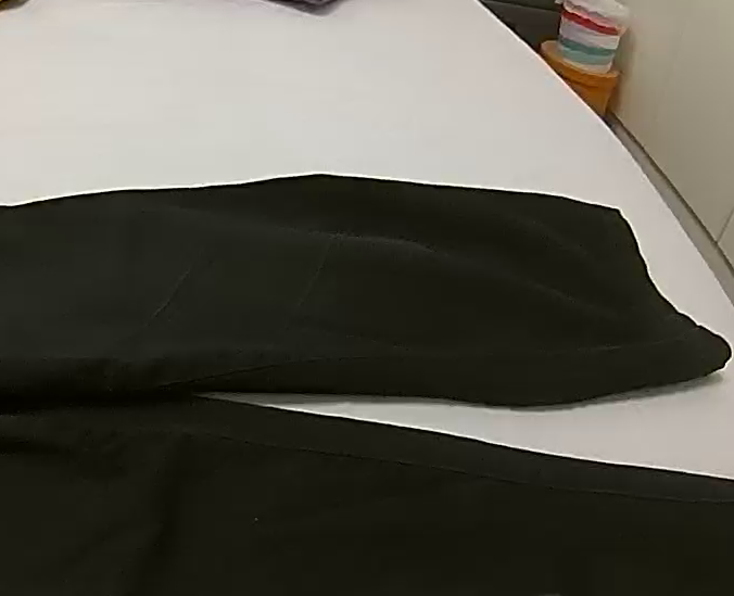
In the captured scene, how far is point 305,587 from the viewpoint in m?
0.24

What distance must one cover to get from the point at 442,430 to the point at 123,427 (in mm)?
153

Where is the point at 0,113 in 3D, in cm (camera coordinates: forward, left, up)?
(55.0, 33.4, 18.7)

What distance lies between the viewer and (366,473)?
0.953ft

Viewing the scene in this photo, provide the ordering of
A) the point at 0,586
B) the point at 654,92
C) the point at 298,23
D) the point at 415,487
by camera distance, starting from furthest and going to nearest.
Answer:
the point at 654,92 → the point at 298,23 → the point at 415,487 → the point at 0,586

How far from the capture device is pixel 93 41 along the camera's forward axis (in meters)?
0.69

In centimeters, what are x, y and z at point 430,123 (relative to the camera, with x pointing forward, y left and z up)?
(60.2, -6.2, 16.0)

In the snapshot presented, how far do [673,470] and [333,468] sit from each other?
18.4cm

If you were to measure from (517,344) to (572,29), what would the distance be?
1612 mm

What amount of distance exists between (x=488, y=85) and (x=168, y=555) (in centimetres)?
59.8

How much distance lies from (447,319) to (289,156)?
0.23m

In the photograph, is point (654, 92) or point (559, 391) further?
point (654, 92)

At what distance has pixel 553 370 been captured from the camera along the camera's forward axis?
0.36 metres

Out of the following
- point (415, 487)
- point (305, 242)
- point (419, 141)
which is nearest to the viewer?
point (415, 487)

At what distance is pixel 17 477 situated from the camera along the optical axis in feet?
0.82

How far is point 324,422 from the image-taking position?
30.8 centimetres

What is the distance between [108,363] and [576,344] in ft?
0.84

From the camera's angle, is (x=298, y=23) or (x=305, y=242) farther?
(x=298, y=23)

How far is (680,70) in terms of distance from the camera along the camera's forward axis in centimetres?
156.9

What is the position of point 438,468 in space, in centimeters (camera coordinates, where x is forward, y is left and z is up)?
(29.9, -3.4, -7.6)

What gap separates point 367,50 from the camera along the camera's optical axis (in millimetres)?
719

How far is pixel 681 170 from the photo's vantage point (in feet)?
5.29
